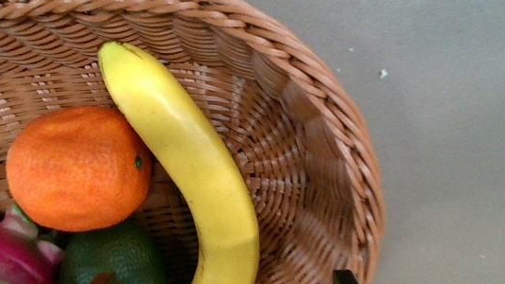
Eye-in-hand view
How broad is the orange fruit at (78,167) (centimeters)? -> Around 7.5 centimeters across.
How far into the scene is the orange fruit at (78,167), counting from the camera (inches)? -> About 7.2 inches.
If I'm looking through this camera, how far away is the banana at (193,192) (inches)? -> I'd say 8.0 inches.
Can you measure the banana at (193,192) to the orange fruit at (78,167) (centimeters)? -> My estimate is 6.0 centimeters.
